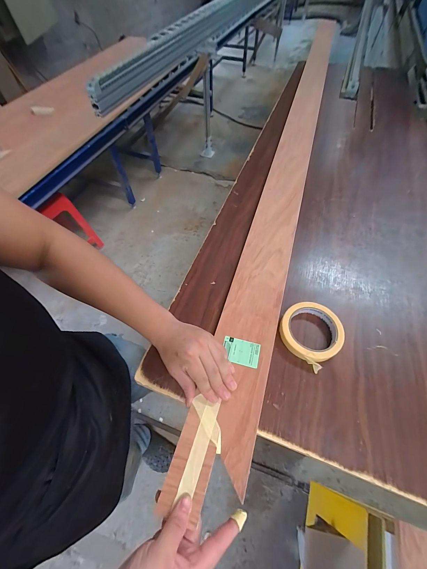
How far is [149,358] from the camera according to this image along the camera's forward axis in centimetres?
39.8

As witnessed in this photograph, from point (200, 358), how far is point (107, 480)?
23.9 centimetres

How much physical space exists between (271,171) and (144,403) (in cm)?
117.4

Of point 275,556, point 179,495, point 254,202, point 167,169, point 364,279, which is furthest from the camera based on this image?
point 167,169

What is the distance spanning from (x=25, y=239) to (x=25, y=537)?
345mm

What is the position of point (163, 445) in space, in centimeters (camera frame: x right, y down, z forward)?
(-22.2, 72.0, 106.0)

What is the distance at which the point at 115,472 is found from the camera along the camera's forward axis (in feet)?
1.21

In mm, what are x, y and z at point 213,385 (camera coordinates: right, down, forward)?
(0, 144, 339)

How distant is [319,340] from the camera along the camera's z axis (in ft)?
1.38

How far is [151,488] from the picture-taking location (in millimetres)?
1033

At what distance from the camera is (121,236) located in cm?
187.1

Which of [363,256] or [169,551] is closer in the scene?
[169,551]

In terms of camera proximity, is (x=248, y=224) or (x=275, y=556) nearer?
(x=248, y=224)

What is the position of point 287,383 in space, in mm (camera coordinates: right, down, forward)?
(118, 157, 376)

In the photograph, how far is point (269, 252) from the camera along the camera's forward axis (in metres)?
0.48

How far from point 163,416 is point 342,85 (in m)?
1.71

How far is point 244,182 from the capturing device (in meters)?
0.64

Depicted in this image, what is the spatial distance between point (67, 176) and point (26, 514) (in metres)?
1.47

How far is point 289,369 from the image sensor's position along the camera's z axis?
386 mm

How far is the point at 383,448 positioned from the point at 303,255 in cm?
34.5

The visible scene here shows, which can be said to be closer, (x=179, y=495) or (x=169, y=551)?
(x=169, y=551)

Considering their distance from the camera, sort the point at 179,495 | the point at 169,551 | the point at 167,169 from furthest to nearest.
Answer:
1. the point at 167,169
2. the point at 179,495
3. the point at 169,551

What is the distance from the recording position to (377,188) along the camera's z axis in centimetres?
64.6
